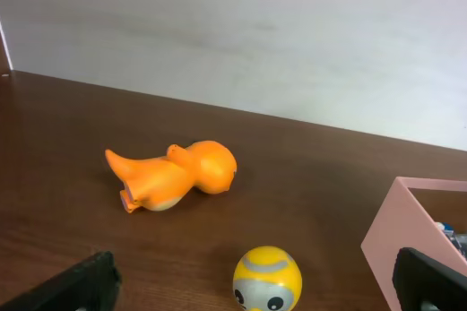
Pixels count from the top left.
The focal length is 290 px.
Suppose the yellow ball toy at (267, 282) stays put and the orange dinosaur toy at (173, 175) gets nudged away from it. Seen from the camera, does the orange dinosaur toy at (173, 175) slide left or right? -> left
Spin the picture half a turn in its own plane. Which side of the orange dinosaur toy at (173, 175) is the yellow ball toy at (267, 282) on then, left or right? -> left
